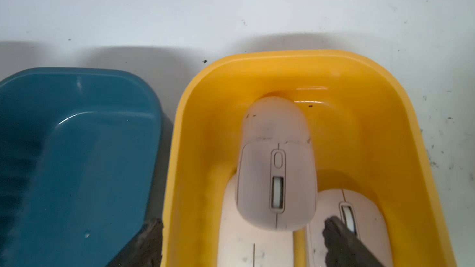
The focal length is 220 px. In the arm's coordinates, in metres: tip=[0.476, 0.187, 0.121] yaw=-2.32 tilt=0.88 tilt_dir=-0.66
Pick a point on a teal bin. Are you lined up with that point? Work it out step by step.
Teal bin: at (70, 72)
Spot straight below the gripper: (254, 220)
Error right in the picture ≈ -0.151 m
Error up in the picture ≈ 0.102 m
Picture right, in the arm's axes = (cos(yaw), sin(yaw)) = (cos(-2.32), sin(-2.32)) = (-0.681, -0.732)
Picture up, in the arm's axes = (-sin(yaw), cos(yaw)) = (0.732, -0.681)
Move = error right · picture right + error up · picture up = -0.151 · (-0.681, -0.732) + 0.102 · (0.732, -0.681) = (0.177, 0.041) m
Target = tip + move = (0.476, 0.187) + (0.177, 0.041) = (0.653, 0.228) m
Length of the move = √(0.177² + 0.041²) = 0.182 m
Lined up (within 0.02 m)? 0.182 ≥ 0.02, so no
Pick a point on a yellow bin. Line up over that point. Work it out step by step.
Yellow bin: at (298, 56)
Spot straight below the gripper: (254, 220)
Error right in the picture ≈ 0.037 m
Error up in the picture ≈ 0.108 m
Picture right, in the arm's axes = (cos(yaw), sin(yaw)) = (cos(-2.32), sin(-2.32)) = (-0.681, -0.732)
Picture up, in the arm's axes = (-sin(yaw), cos(yaw)) = (0.732, -0.681)
Move = error right · picture right + error up · picture up = 0.037 · (-0.681, -0.732) + 0.108 · (0.732, -0.681) = (0.054, -0.101) m
Target = tip + move = (0.476, 0.187) + (0.054, -0.101) = (0.530, 0.086) m
Length of the move = √(0.054² + (-0.101)²) = 0.115 m
Lined up before moving (within 0.02 m)? 0.115 ≥ 0.02, so no
